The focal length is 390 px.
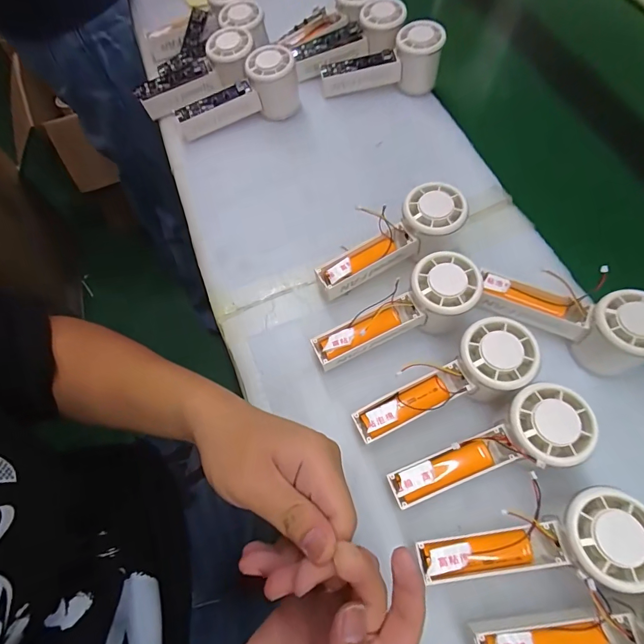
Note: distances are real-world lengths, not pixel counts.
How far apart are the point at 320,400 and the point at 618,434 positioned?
259mm

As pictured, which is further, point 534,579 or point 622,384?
point 622,384

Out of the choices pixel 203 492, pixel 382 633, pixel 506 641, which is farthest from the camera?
pixel 203 492

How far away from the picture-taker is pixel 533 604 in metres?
0.272

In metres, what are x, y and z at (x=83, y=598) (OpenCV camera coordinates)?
(-0.169, 0.196, 0.277)

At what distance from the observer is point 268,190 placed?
434 millimetres

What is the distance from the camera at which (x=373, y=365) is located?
356 mm

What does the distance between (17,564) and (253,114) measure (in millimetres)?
479

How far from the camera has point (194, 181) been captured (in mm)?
452

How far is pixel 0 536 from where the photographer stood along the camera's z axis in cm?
22.6

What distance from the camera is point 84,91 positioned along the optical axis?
2.033ft

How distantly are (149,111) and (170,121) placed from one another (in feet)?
0.082

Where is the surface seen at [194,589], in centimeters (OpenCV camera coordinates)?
(-13.3, 27.9, 40.8)

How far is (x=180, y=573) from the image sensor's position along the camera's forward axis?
410 mm

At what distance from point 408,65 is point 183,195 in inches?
12.51

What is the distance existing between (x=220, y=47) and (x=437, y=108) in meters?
0.271

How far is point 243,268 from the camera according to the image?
40.1 centimetres

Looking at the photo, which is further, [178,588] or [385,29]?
[385,29]

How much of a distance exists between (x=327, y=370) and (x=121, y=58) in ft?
1.993

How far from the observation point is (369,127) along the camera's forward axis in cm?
47.7

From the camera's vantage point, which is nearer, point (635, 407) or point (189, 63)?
point (635, 407)

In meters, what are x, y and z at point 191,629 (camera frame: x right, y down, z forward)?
(-0.130, 0.305, 0.388)

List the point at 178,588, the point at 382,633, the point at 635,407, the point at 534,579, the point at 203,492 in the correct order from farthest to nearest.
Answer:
1. the point at 203,492
2. the point at 178,588
3. the point at 635,407
4. the point at 534,579
5. the point at 382,633
